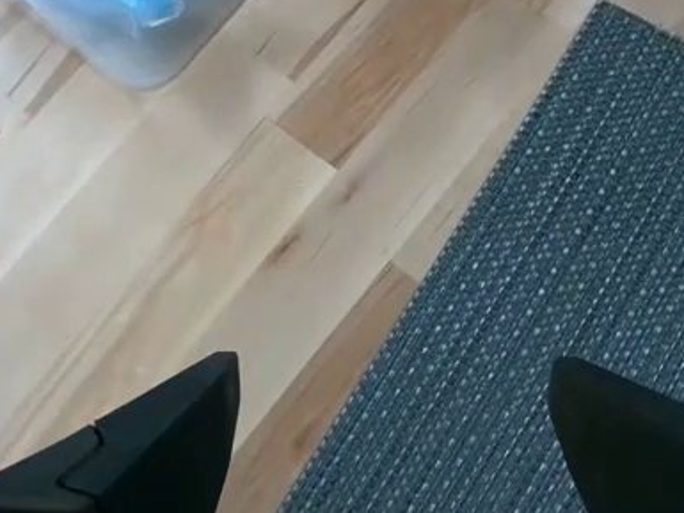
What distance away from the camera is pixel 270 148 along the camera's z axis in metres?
0.269

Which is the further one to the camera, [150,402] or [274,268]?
[274,268]

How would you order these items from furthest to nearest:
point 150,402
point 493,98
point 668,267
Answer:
point 493,98
point 668,267
point 150,402

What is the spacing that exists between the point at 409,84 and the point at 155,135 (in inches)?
4.78

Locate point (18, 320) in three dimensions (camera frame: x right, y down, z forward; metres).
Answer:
(-0.146, 0.029, 0.260)

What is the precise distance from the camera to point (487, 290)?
244 millimetres

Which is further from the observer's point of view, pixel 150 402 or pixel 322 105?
pixel 322 105

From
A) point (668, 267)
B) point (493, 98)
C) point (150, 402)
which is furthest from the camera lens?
point (493, 98)

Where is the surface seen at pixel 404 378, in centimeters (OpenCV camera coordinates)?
(2.6, 5.1, 23.9)

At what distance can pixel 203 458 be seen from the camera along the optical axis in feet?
0.281

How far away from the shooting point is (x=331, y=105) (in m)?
0.271

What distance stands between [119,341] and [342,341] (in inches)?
3.86

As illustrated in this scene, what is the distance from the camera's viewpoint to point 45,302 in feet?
0.854

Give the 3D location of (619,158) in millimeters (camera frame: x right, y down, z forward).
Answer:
(123, -43, 253)

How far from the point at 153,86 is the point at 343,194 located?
107mm

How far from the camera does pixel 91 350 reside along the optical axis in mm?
253

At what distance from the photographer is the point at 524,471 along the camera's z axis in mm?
226

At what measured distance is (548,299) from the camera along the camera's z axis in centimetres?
24.1

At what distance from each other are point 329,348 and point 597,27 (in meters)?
0.193

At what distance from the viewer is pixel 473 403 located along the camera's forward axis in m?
0.234

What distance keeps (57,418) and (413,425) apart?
15.3 cm

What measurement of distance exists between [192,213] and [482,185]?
13.1 centimetres

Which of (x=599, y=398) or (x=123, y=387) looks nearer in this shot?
(x=599, y=398)
